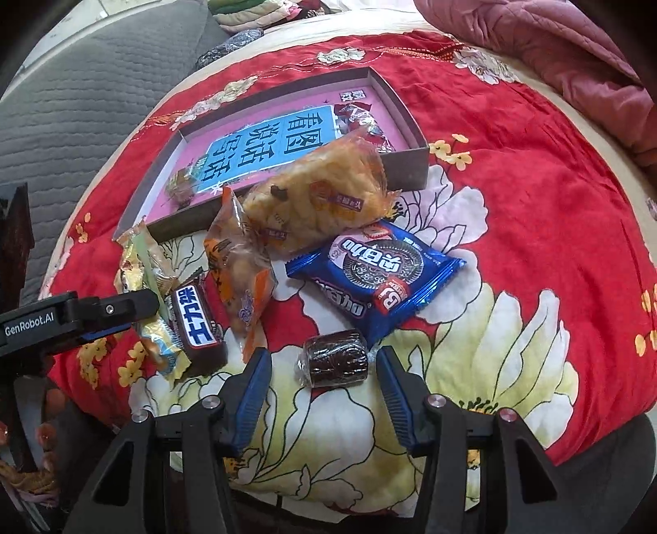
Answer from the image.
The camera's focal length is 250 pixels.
Set the gripper width for the blue Oreo pack located at 378,279: how wide is it (centimeters)? Number only. 6
distance from camera to the orange nut pack located at 242,267 (centimeters)? Number only. 13
How far away from the viewer does the bagged pastry located at 320,197 sit (centimeters)? Number only. 13
